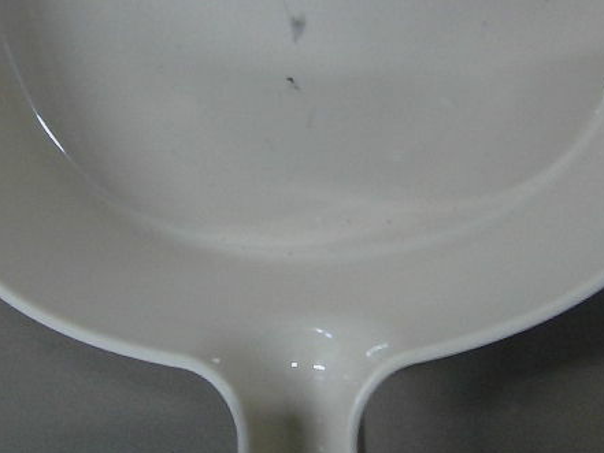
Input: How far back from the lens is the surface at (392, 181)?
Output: roughly 0.199 meters
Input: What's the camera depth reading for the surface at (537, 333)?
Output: roughly 0.202 meters
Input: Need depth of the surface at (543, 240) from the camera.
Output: roughly 0.176 meters
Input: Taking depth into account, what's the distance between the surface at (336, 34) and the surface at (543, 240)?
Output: roughly 0.086 meters
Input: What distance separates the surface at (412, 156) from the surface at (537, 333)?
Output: roughly 0.070 meters
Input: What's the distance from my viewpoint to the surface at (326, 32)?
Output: roughly 0.194 meters
